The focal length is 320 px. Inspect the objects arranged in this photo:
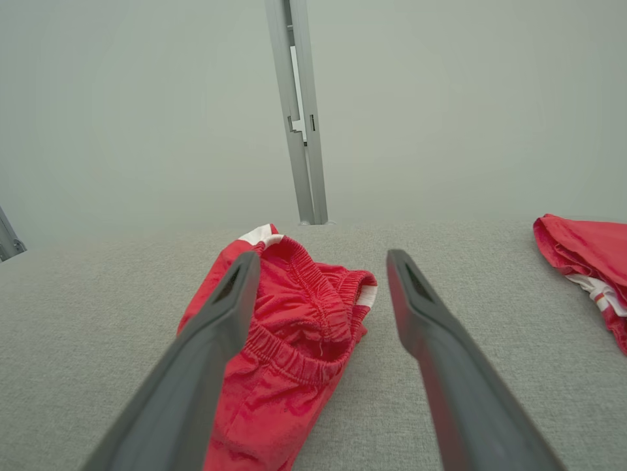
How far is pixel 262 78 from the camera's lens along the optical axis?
0.710m

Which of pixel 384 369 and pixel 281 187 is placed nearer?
pixel 384 369

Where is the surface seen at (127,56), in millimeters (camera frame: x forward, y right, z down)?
(735, -433, -417)

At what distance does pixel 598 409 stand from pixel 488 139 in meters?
0.601

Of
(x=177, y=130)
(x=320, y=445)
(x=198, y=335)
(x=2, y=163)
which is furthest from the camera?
(x=2, y=163)

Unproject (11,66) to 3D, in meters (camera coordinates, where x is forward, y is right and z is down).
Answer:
(0.791, -0.782, -0.438)

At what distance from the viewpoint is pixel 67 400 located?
260 mm

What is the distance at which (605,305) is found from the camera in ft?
0.853

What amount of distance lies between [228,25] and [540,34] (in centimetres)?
61.1

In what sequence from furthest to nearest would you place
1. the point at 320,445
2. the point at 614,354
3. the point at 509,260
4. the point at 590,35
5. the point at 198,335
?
the point at 590,35
the point at 509,260
the point at 614,354
the point at 320,445
the point at 198,335

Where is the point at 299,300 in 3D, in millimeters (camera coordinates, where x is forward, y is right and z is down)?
(223, -9, 45)

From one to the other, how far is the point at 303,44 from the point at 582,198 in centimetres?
68.8

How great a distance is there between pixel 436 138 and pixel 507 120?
0.461 feet

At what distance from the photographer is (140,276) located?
1.365 feet

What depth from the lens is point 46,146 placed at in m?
0.883

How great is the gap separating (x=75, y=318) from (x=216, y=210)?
55.6 cm

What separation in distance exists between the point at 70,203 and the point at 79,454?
0.971 metres

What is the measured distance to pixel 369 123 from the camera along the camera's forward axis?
2.319 ft

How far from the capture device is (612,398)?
0.682ft

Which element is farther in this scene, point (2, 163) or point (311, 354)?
point (2, 163)

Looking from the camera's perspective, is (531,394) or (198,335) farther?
(531,394)

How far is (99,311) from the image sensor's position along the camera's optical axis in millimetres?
357

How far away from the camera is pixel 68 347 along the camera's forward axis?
31.3 centimetres
